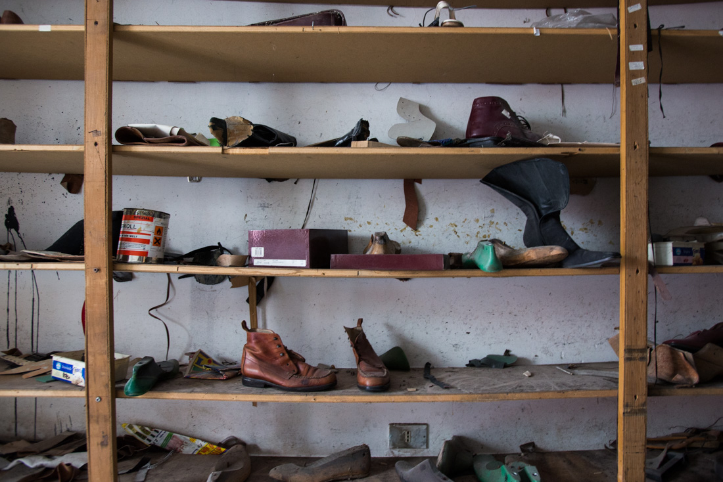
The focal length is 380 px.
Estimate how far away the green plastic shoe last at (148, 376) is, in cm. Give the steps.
Endpoints: (124, 392), (177, 361)
Physical size ≈ 22.7 cm
Size in pixels = sqrt((177 - 124)^2 + (392 - 361)^2) = 61 px
Depth = focal length * physical size / size in pixels = 380 * 22.7 / 61 = 141.4 cm
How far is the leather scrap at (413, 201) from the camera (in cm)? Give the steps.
Endpoints: (413, 179), (412, 229)
Physical size ≈ 23.9 cm
Size in pixels = sqrt((413 - 412)^2 + (229 - 179)^2) = 50 px
Depth = focal length * physical size / size in pixels = 380 * 23.9 / 50 = 181.6 cm
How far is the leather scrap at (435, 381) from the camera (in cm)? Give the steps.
Endpoints: (426, 362), (450, 388)
Physical size ≈ 14.9 cm
Size in pixels = sqrt((450 - 426)^2 + (388 - 362)^2) = 35 px
Depth = focal length * physical size / size in pixels = 380 * 14.9 / 35 = 161.8 cm
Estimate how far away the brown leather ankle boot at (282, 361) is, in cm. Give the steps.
Endpoints: (241, 363), (335, 373)
Physical size ≈ 36.6 cm
Size in pixels = sqrt((335 - 241)^2 + (373 - 363)^2) = 95 px
Depth = focal length * physical size / size in pixels = 380 * 36.6 / 95 = 146.4 cm
